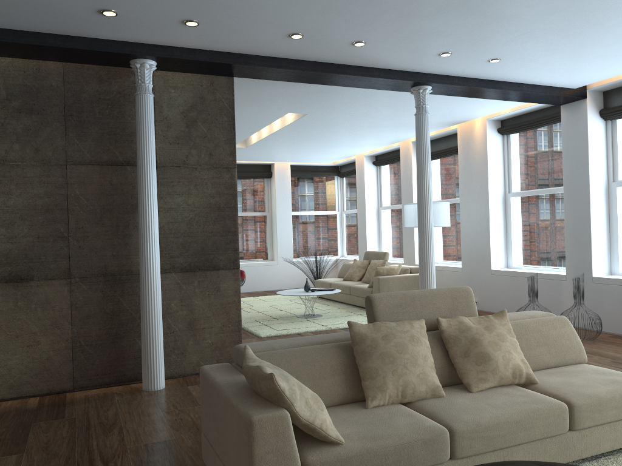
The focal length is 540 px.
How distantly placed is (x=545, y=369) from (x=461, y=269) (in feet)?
18.1

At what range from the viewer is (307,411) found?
238cm

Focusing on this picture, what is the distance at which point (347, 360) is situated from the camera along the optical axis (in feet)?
10.0

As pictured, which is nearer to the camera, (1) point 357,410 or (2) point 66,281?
(1) point 357,410

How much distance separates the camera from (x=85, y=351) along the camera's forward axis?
15.7 feet

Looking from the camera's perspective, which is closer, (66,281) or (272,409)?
(272,409)

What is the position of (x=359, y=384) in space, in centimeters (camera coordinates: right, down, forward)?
(27, 84, 300)

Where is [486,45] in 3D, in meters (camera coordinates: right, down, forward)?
(1.60, -1.72, 4.92)

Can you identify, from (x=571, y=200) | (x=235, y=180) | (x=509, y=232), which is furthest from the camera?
(x=509, y=232)

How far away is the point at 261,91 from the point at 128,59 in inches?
74.9

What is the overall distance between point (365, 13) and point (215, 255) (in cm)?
259

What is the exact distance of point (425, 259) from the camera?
588 cm

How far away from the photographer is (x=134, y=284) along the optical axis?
16.2 feet

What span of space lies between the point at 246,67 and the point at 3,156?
223 centimetres

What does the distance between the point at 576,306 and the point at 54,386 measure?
5.58m

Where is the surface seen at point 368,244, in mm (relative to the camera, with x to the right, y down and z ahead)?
(1270, 262, 11914)

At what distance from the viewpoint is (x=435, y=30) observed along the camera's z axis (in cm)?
450

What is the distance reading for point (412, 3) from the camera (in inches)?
156

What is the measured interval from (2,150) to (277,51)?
99.2 inches

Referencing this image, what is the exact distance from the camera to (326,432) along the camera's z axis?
2364 mm

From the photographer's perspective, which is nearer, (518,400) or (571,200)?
(518,400)

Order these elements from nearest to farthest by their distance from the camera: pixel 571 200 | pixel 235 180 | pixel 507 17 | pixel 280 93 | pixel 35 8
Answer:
pixel 35 8
pixel 507 17
pixel 235 180
pixel 280 93
pixel 571 200

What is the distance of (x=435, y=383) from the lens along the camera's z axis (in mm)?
3019
